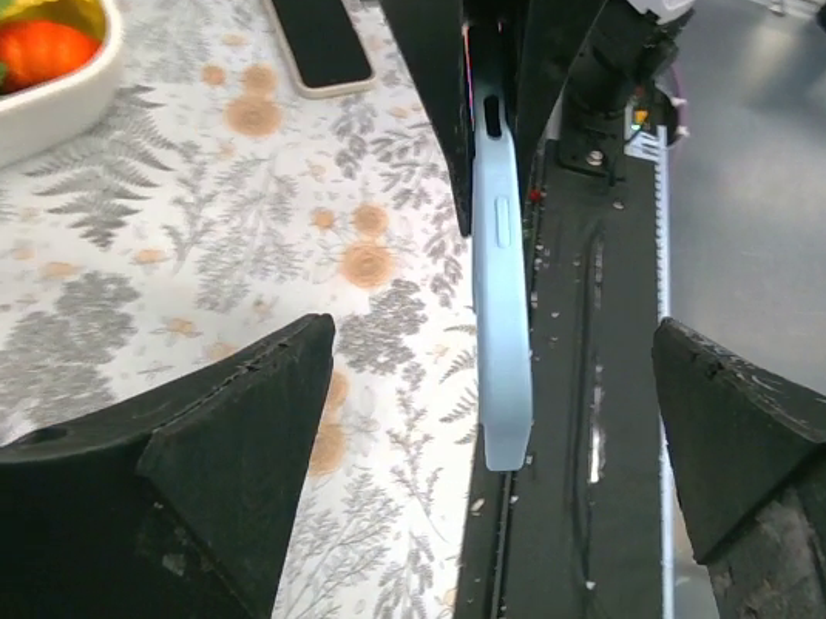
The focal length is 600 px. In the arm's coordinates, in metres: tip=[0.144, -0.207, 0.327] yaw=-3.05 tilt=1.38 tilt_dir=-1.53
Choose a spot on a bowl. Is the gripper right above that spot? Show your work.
Bowl: at (42, 116)
Going straight down, the gripper lands at: (483, 338)
Error right in the picture ≈ -0.262 m
Error up in the picture ≈ 0.229 m
Picture right, in the arm's axes = (cos(yaw), sin(yaw)) = (cos(-3.05), sin(-3.05)) = (-0.996, -0.091)
Picture up, in the arm's axes = (-sin(yaw), cos(yaw)) = (0.091, -0.996)
Move = error right * picture right + error up * picture up = -0.262 * (-0.996, -0.091) + 0.229 * (0.091, -0.996) = (0.282, -0.204) m
Goal = tip + move = (0.144, -0.207) + (0.282, -0.204) = (0.426, -0.411) m
Distance to move = sqrt(0.282^2 + (-0.204)^2) = 0.348 m
Lined up (within 0.02 m)? 0.348 >= 0.02, so no
